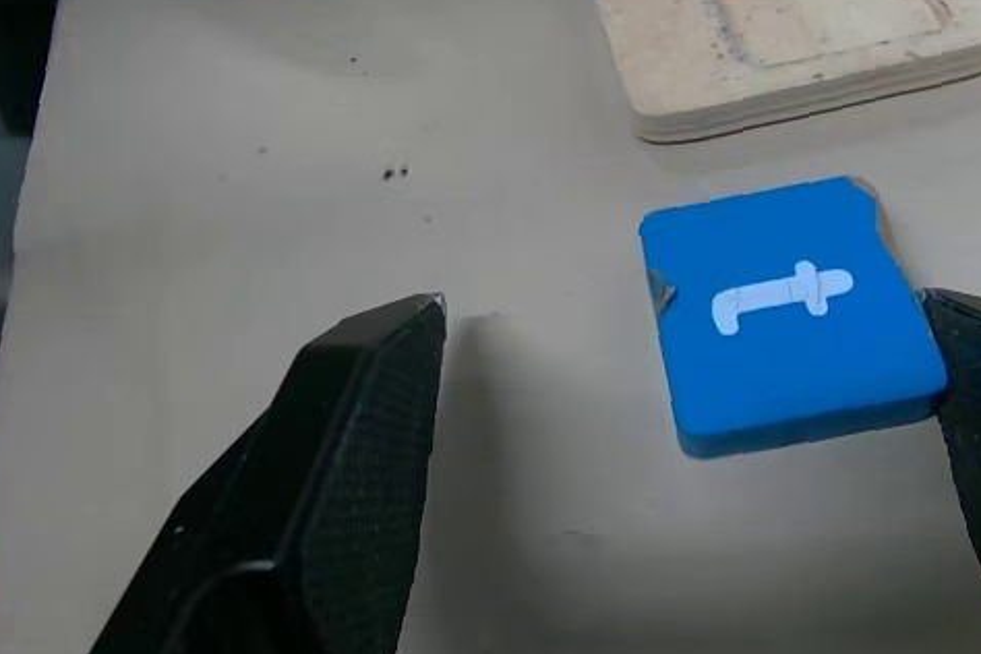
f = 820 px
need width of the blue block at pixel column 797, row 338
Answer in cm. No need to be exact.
3 cm.

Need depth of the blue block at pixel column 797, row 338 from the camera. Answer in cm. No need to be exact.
9 cm.

